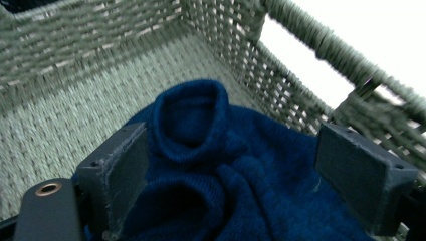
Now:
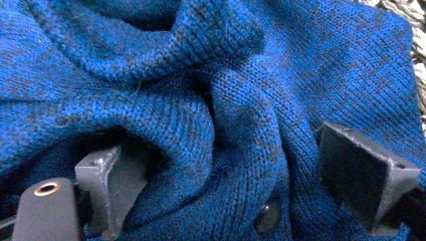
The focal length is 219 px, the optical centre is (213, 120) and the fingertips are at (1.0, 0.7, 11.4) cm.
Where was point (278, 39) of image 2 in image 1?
[269, 154]
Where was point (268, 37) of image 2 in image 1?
[261, 151]
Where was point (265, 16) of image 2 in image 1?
[261, 142]
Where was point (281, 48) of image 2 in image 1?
[271, 159]
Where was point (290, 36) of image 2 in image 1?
[276, 152]
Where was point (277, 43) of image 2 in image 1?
[269, 156]
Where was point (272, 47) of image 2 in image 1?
[265, 158]
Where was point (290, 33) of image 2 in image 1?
[276, 150]
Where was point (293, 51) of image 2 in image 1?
[279, 160]
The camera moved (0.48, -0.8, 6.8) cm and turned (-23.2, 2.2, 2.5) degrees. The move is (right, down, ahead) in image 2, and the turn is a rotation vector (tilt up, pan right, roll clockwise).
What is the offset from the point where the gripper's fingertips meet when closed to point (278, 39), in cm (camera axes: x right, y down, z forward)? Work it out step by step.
Same point in image 1: (269, 154)
Lens distortion: small
Without the rotation = (269, 154) rotated by (23.2, -2.2, -2.5) degrees = (261, 62)
Disparity in y = 62 − 39 = 23 px
Pixels from centre = 62 − 120 = -58 px
Depth = (focal length × move down − pixels from centre × move ahead) / disparity = (219 × (-0.8) − (-58) × 6.8) / 23 = (-175.2 − (-394.4)) / 23 = 219.2 / 23 = 9.5 cm
Right of the camera = (x − centre x) × depth / focal length = (278 − 213) × 9.5 / 219 = 2.8 cm
Down from the camera = (y − centre y) × depth / focal length = (39 − 120) × 9.5 / 219 = -3.5 cm
From the fingertips = (right, down, depth) − fingertips = (2.8, -3.5, 9.5) − (1.0, 0.7, 11.4) = (1.8, -4.2, -1.9) cm
Between the fingers? no
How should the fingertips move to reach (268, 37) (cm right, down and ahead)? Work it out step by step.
Same point in image 1: (261, 151)
Lens distortion: small
Without the rotation = (261, 151) rotated by (23.2, -2.2, -2.5) degrees = (253, 59)
Disparity in y = 59 − 37 = 22 px
Pixels from centre = 59 − 120 = -61 px
Depth = (focal length × move down − pixels from centre × move ahead) / disparity = (219 × (-0.8) − (-61) × 6.8) / 22 = (-175.2 − (-414.8)) / 22 = 239.6 / 22 = 10.9 cm
Right of the camera = (x − centre x) × depth / focal length = (268 − 213) × 10.9 / 219 = 2.7 cm
Down from the camera = (y − centre y) × depth / focal length = (37 − 120) × 10.9 / 219 = -4.1 cm
From the fingertips = (right, down, depth) − fingertips = (2.7, -4.1, 10.9) − (1.0, 0.7, 11.4) = (1.7, -4.8, -0.5) cm
Between the fingers? no
